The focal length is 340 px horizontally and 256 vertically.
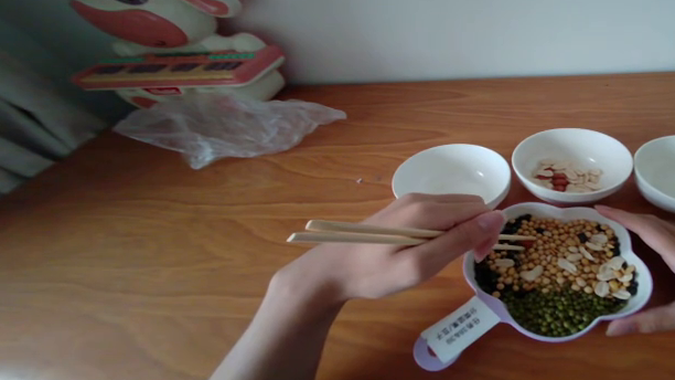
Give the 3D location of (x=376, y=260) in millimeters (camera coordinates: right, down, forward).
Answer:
(22, 53, 210)

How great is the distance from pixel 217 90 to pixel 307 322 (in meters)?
0.484

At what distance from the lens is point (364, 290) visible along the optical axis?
0.219 m

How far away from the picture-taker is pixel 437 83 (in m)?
0.560

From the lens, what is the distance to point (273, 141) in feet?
1.797

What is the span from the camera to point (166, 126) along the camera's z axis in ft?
1.942

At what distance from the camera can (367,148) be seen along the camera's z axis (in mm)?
487

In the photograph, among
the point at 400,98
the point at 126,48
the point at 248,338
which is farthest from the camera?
the point at 126,48

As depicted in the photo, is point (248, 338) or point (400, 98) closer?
point (248, 338)

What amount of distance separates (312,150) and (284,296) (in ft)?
1.070

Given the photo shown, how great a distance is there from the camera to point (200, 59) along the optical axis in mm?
618

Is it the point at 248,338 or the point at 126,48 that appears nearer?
the point at 248,338

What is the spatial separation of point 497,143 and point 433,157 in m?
0.127

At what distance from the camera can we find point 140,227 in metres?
0.525

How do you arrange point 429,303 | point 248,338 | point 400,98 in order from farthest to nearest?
point 400,98 > point 429,303 > point 248,338

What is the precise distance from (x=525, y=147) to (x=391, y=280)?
0.229 m

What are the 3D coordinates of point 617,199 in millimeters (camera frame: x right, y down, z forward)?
(267, 19, 274)

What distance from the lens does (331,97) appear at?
619mm

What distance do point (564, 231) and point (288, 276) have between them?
8.80 inches

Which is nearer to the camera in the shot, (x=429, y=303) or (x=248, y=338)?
(x=248, y=338)

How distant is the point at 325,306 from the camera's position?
230 millimetres

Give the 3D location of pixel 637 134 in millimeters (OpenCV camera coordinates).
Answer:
(348, -87, 316)

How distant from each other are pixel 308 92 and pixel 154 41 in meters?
0.211
